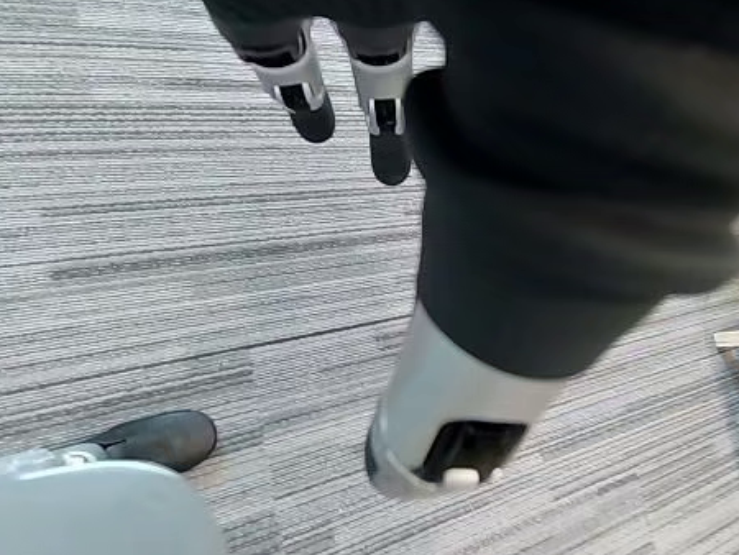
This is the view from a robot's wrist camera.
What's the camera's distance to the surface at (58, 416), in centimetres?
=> 53.2 centimetres
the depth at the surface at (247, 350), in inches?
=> 22.8 inches
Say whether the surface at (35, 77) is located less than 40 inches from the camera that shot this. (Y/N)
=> Y
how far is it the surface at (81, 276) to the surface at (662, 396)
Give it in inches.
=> 30.2 inches
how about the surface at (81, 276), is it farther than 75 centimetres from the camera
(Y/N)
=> N
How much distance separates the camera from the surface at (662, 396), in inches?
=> 28.6 inches
